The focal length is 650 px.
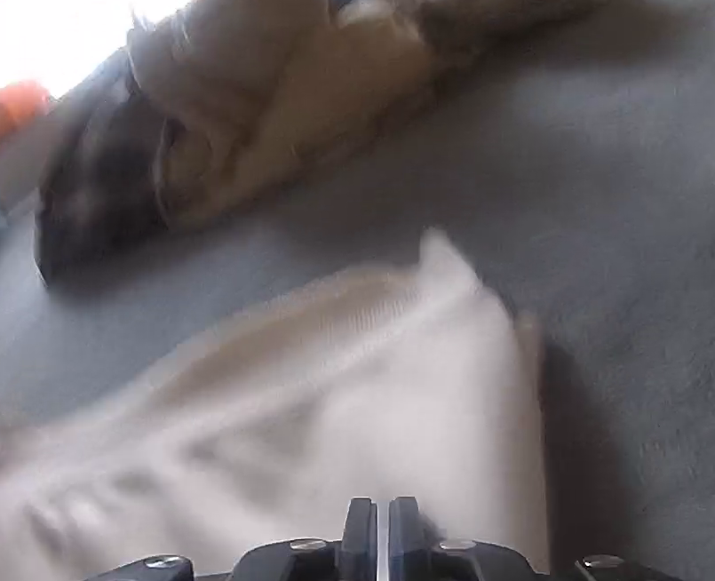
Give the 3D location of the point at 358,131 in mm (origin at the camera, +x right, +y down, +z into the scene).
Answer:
(0, -100, 413)

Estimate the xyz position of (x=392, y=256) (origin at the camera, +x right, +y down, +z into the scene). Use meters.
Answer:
(0.015, -0.015, 0.293)

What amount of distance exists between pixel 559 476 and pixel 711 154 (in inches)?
5.92

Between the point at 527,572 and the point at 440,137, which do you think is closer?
the point at 527,572

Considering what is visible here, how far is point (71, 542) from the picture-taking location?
0.214 metres

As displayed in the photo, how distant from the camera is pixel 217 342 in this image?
273 millimetres

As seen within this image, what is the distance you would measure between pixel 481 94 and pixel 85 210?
321mm

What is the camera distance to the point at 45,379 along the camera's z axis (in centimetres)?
41.3

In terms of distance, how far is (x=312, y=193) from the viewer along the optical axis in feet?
1.294

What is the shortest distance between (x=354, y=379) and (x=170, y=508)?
74mm

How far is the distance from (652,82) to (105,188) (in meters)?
0.398

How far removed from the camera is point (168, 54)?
0.446 metres

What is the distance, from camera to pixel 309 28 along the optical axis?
42.9 centimetres

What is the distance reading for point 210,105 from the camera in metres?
0.447

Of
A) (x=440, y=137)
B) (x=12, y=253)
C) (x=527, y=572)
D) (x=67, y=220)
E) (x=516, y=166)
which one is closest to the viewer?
(x=527, y=572)

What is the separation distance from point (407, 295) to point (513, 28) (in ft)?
0.973

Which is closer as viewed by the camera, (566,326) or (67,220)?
(566,326)

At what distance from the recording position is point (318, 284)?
12.08 inches

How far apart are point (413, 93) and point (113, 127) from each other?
9.99 inches

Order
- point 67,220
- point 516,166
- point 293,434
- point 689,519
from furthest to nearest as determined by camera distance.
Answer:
point 67,220, point 516,166, point 293,434, point 689,519

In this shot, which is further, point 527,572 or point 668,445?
point 668,445

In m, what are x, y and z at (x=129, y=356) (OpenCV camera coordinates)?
(-0.129, 0.035, 0.359)

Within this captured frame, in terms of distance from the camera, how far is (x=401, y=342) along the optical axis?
200 millimetres
